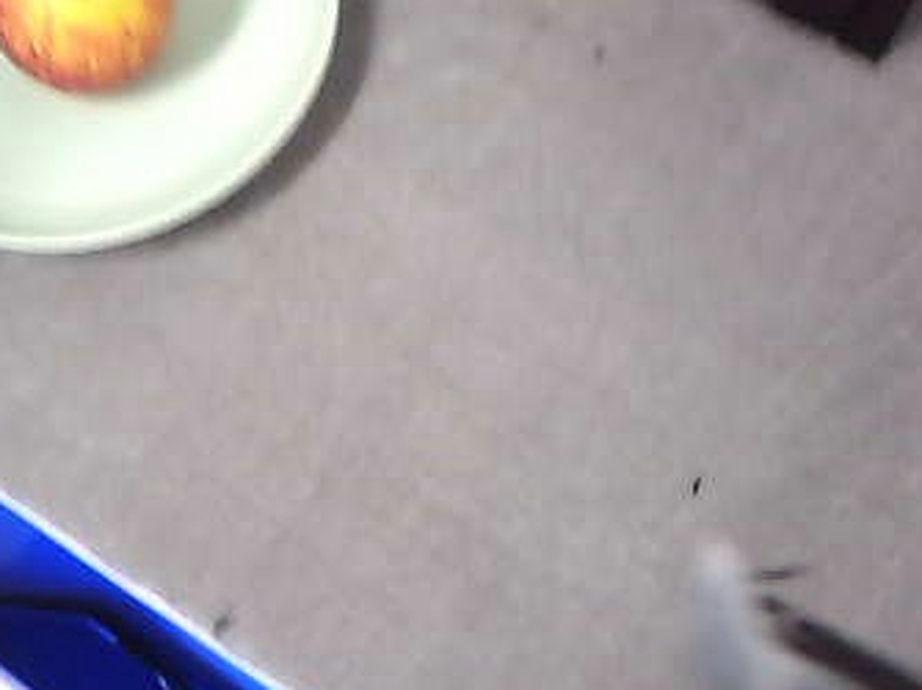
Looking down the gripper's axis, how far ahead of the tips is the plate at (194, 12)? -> 38.6 cm in the pointing direction.
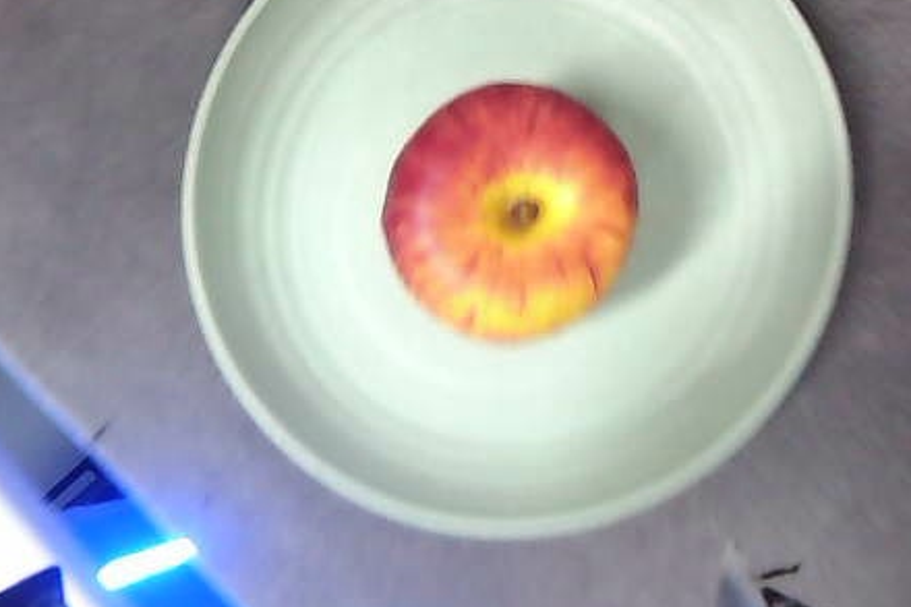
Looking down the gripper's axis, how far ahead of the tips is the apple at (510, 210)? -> 12.8 cm in the pointing direction.
